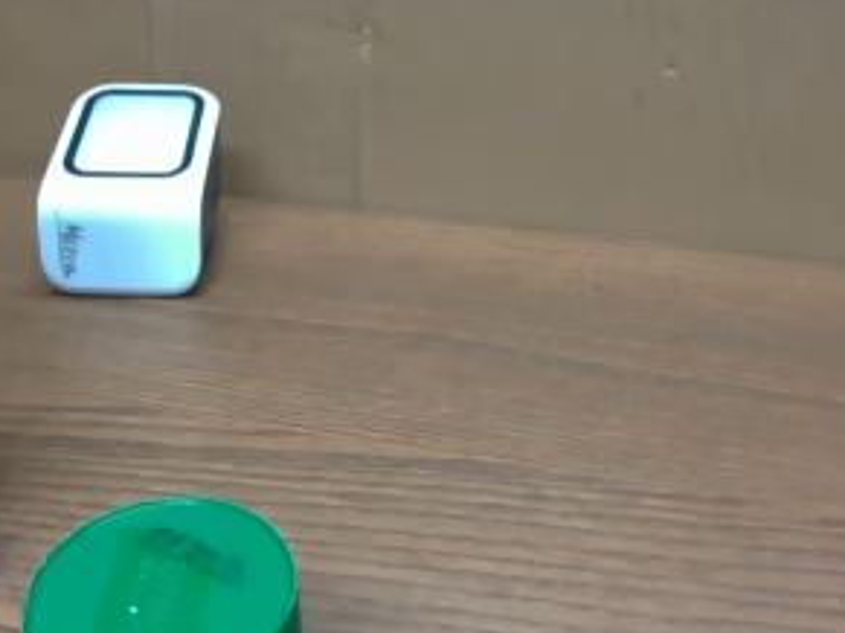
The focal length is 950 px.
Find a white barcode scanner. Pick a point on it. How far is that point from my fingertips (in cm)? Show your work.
Where the fingertips would meet: at (408, 603), depth ≈ 9.5 cm
White barcode scanner: at (132, 175), depth ≈ 52.4 cm
Ahead = object depth − fingertip depth = 52.4 − 9.5 = 42.9 cm
Right of the fingertips ≈ -15.4 cm
Down from the fingertips ≈ -8.0 cm
Straight-line distance = √(ahead² + right² + down²) = √(42.9² + (-15.4)² + (-8.0)²) = 46.3 cm
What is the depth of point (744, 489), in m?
0.399
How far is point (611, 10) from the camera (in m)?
0.570
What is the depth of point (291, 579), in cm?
22.6
